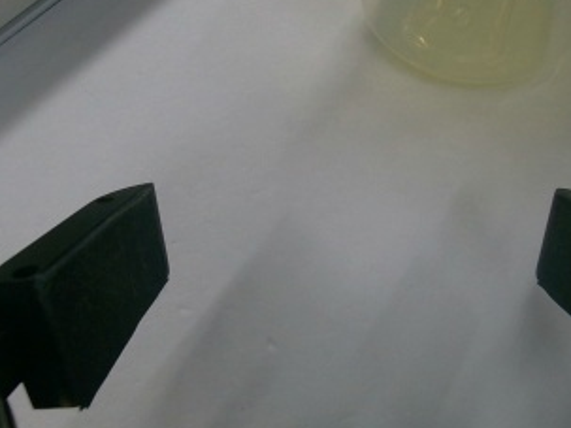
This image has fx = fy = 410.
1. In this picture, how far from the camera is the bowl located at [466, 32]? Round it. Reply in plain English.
The bowl located at [466, 32] is at a depth of 15 centimeters.
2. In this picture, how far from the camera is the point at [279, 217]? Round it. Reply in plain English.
The point at [279, 217] is at a depth of 13 centimeters.
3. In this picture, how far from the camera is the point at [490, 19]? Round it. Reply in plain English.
The point at [490, 19] is at a depth of 15 centimeters.
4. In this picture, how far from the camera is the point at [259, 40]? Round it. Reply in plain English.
The point at [259, 40] is at a depth of 17 centimeters.
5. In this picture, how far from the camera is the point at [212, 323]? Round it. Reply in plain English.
The point at [212, 323] is at a depth of 12 centimeters.
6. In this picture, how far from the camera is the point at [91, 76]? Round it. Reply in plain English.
The point at [91, 76] is at a depth of 17 centimeters.
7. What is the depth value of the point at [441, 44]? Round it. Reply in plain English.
The camera is separated from the point at [441, 44] by 15 centimeters.
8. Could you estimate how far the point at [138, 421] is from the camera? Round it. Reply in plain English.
The z-distance from the camera to the point at [138, 421] is 11 centimeters.
